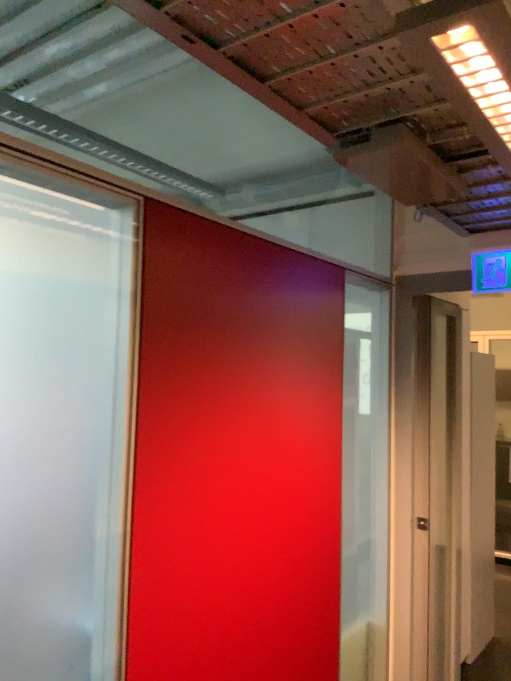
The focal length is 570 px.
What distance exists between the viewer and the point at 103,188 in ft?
4.35

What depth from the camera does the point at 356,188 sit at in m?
2.86

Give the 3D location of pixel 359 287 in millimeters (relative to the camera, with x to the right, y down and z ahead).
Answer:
(470, -205, 2564)

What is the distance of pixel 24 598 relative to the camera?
123 centimetres

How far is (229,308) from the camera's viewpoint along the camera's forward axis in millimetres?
1659

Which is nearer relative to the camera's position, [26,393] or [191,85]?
[26,393]

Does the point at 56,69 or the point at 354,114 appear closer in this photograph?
the point at 354,114

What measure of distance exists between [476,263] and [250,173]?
5.52 feet

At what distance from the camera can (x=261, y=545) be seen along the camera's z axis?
1760 mm

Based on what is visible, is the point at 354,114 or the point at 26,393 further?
the point at 354,114

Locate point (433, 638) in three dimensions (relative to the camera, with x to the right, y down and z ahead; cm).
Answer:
(88, 150, 281)

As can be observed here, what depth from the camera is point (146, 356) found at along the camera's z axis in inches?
54.6

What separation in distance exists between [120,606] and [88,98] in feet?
10.1

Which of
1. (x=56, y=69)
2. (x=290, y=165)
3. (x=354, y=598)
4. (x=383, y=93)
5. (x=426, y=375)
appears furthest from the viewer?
(x=290, y=165)

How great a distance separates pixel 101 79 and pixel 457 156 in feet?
7.73

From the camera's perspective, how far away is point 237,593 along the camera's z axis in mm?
1657

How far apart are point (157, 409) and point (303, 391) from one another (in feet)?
2.24

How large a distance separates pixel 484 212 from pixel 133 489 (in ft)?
5.26

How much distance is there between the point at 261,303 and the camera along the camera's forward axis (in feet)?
5.86

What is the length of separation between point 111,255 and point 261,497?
2.83 ft

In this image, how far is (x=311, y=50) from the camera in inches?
42.6

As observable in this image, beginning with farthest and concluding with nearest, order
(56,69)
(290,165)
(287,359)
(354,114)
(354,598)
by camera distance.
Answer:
(290,165) > (56,69) > (354,598) > (287,359) > (354,114)

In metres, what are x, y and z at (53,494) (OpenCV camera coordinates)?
(-0.45, 0.36, 1.29)
